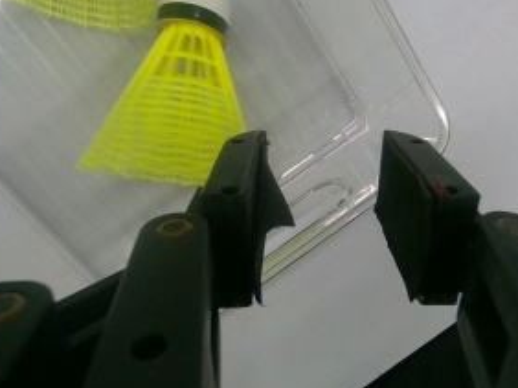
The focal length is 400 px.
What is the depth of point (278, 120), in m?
0.186
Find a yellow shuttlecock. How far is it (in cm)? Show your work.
Position in the image: (171, 122)
Edges: (146, 177), (229, 5)
Span in the image = √((229 − 146)² + (177 − 5)²) = 191 px
True span ≈ 7.1 cm
Depth = focal length × true span / span in the image = 400 × 7.1 / 191 = 14.9 cm
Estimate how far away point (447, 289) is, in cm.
8.7
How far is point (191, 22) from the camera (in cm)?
14.0
